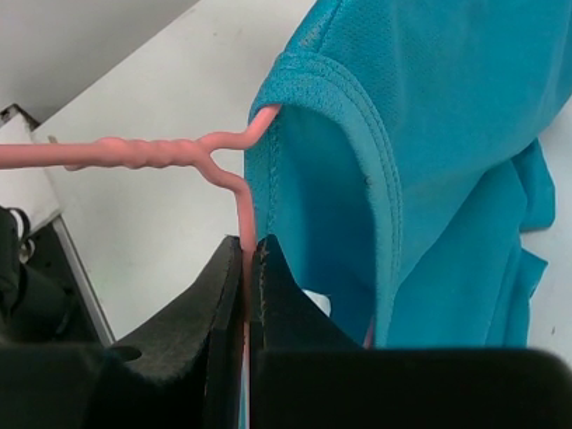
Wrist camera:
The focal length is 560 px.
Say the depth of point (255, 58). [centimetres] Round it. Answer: 56 cm.
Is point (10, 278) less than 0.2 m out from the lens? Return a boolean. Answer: False
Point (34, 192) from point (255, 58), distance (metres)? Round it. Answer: 0.28 m.
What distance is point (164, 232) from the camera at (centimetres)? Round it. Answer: 50 cm.
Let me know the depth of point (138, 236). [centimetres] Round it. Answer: 51 cm.
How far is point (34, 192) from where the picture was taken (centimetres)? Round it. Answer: 58 cm.
